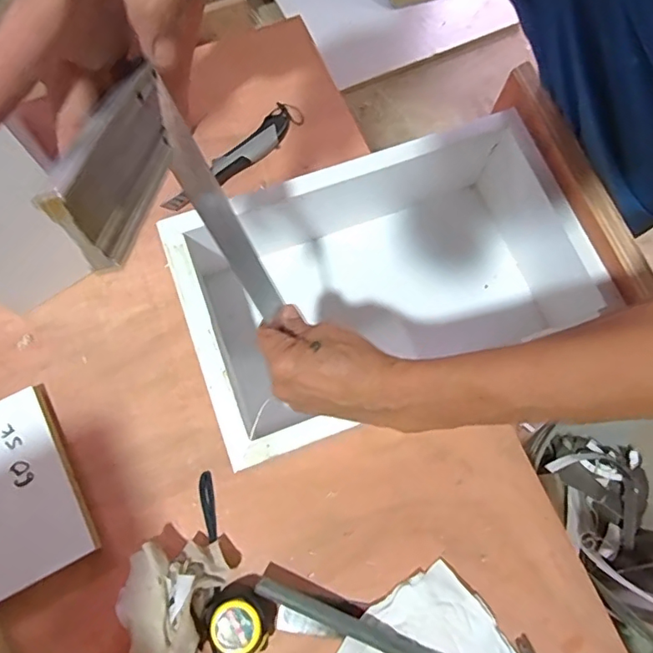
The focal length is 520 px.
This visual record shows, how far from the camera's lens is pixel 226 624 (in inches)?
20.32

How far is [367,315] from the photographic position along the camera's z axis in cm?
63.1

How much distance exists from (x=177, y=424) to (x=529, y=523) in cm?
42.3

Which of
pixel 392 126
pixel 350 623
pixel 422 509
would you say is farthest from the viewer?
pixel 392 126

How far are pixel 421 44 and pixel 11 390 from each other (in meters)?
1.234

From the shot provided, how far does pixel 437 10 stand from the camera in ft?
4.390

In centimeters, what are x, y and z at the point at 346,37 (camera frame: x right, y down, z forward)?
(5.0, -72.8, 131.9)

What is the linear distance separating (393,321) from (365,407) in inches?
10.74

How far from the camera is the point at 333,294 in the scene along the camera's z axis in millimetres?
645

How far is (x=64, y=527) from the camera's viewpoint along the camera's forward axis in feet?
1.841

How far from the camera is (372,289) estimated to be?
0.649 meters

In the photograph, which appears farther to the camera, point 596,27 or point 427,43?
point 427,43

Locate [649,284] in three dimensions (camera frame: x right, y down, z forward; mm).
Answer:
(313, -41, 507)

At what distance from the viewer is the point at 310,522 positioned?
0.585 meters

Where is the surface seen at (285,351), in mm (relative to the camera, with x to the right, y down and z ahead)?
(-31, 19, 386)

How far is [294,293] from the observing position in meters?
0.650

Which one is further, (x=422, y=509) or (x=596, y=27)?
(x=422, y=509)

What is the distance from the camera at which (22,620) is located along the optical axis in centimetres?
54.1

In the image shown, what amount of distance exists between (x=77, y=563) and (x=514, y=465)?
0.500 meters

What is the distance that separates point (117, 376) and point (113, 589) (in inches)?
9.08

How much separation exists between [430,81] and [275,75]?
69.7cm

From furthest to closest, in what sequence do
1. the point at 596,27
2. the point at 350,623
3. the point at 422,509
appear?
the point at 422,509 > the point at 350,623 > the point at 596,27

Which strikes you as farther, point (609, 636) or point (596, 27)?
point (609, 636)
